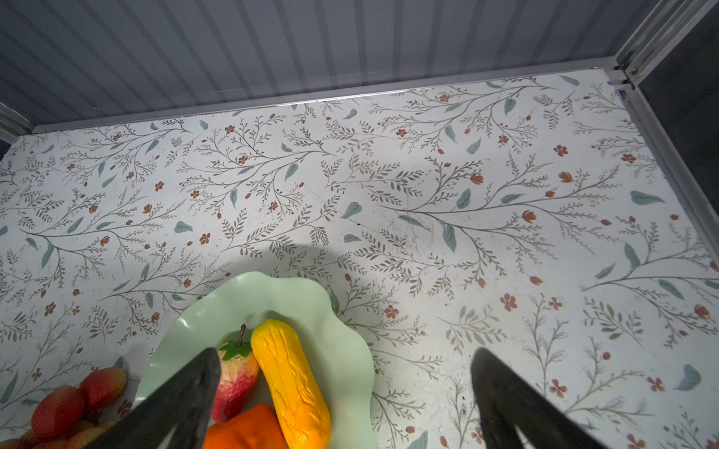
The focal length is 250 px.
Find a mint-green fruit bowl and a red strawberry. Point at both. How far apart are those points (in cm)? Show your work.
Mint-green fruit bowl: at (253, 298), depth ≈ 27.4 cm
Red strawberry: at (103, 385), depth ≈ 27.8 cm
Gap in the image plane ≈ 19.1 cm
Depth gap = 27.8 - 27.4 = 0.4 cm
Total distance = √(gap in the image plane² + depth gap²) = √(19.1² + 0.4²) = 19.1 cm
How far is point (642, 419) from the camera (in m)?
0.224
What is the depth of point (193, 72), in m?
0.456
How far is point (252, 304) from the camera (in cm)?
27.6
